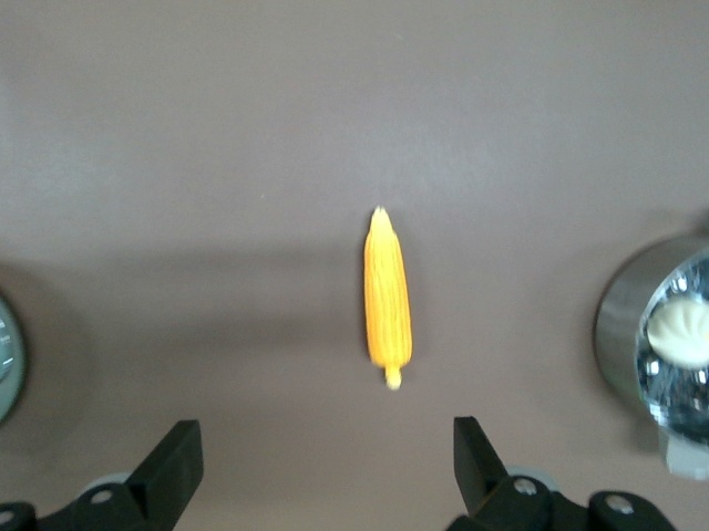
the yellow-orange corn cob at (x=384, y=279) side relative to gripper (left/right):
Right.
